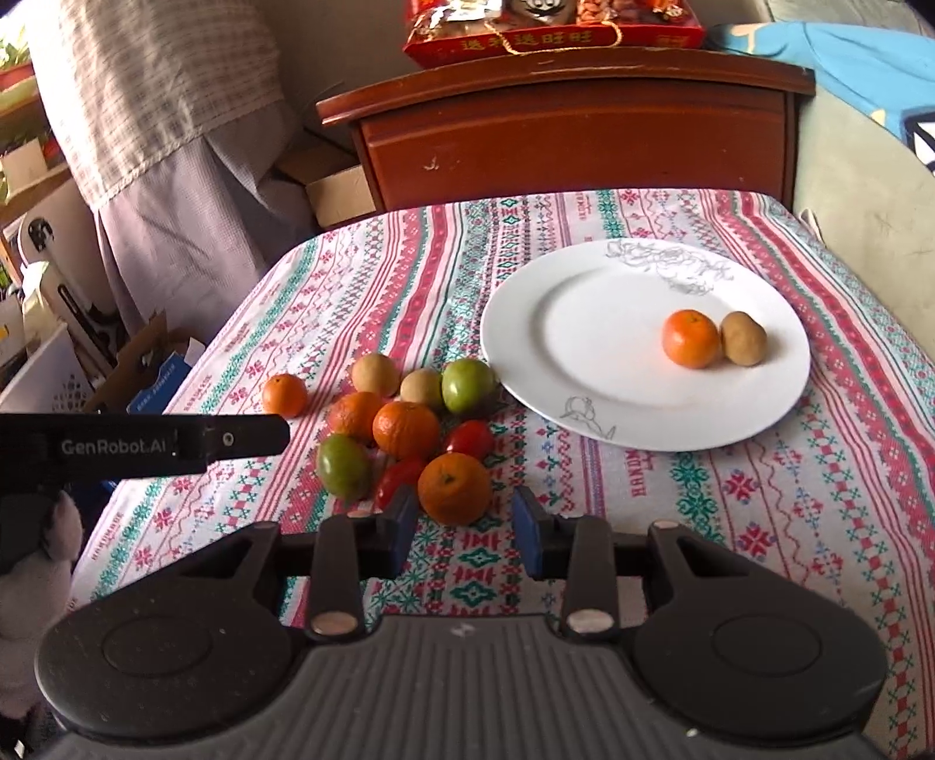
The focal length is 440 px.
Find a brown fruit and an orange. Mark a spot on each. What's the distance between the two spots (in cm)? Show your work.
Brown fruit: at (741, 336), depth: about 20.3 cm
Orange: at (456, 491), depth: about 17.6 cm
Difference across the image: about 17.2 cm
Depth difference = 20.3 - 17.6 = 2.7 cm
Total distance = sqrt(difference across the image^2 + depth difference^2) = sqrt(17.2^2 + 2.7^2) = 17.4 cm
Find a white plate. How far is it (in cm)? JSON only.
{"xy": [572, 325], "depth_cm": 26.7}
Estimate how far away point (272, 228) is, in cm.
54.6
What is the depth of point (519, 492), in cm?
12.7
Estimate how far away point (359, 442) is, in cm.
22.3
